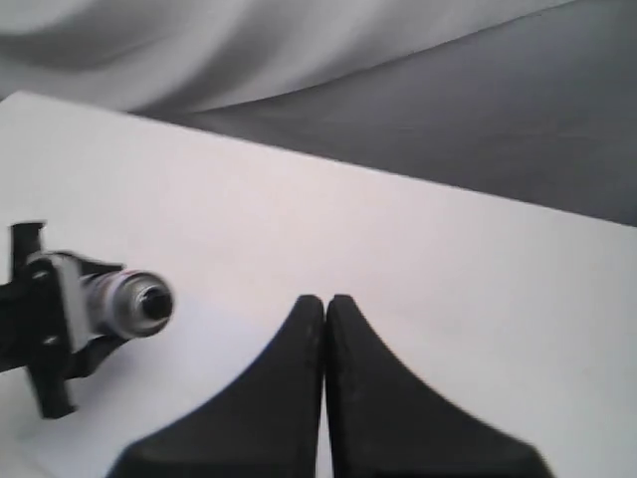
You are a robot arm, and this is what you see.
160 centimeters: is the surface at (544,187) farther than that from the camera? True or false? false
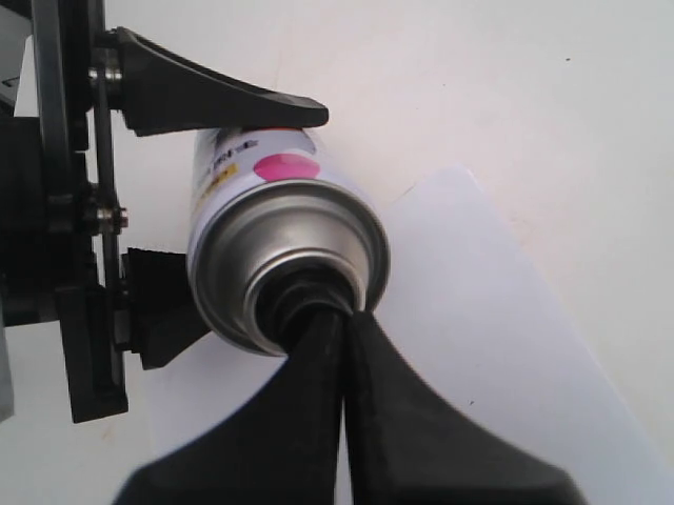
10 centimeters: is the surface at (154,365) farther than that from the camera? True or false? true
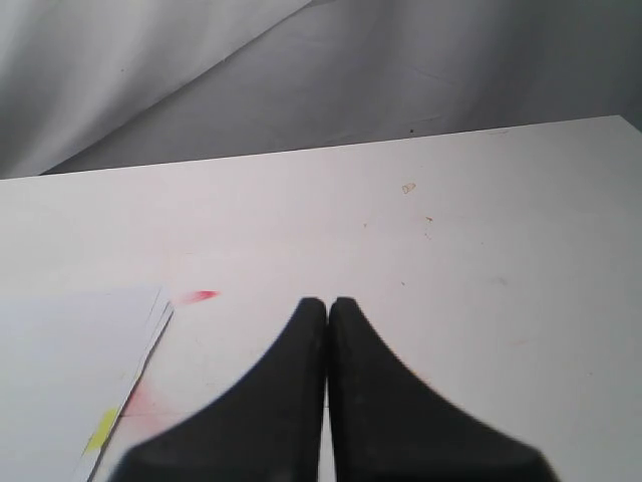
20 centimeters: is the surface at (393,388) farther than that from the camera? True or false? false
